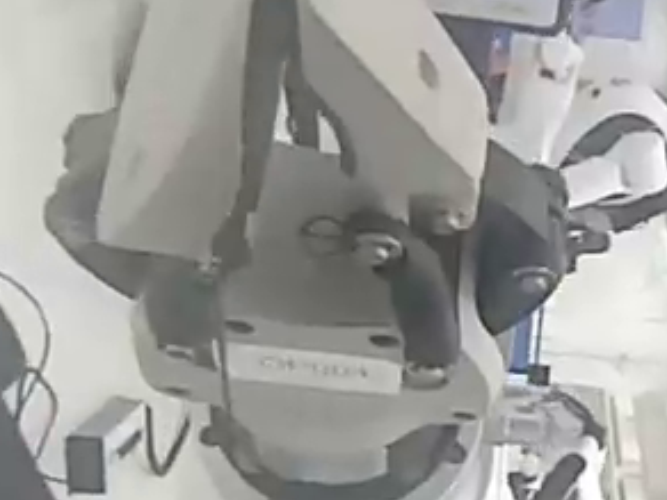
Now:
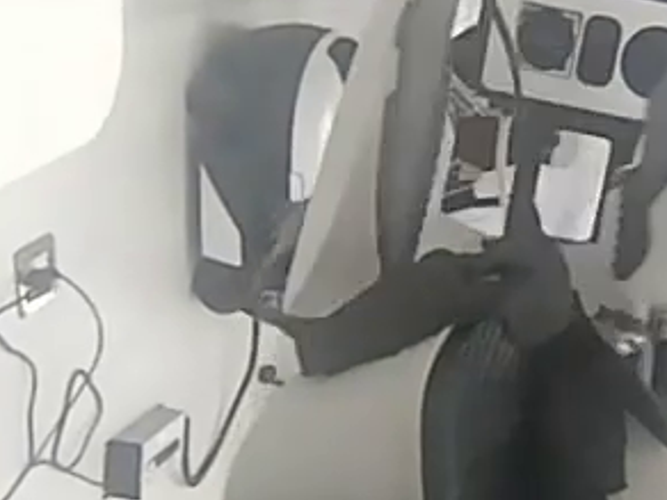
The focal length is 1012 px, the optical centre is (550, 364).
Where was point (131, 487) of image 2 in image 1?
[96, 481]
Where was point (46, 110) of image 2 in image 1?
out of view
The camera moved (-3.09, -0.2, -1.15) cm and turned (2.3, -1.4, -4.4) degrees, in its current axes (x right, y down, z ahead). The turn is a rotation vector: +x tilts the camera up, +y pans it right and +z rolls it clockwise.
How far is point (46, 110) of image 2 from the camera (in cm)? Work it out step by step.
In image 1: out of view, so can't triangulate
Estimated depth ≈ 45.3 cm
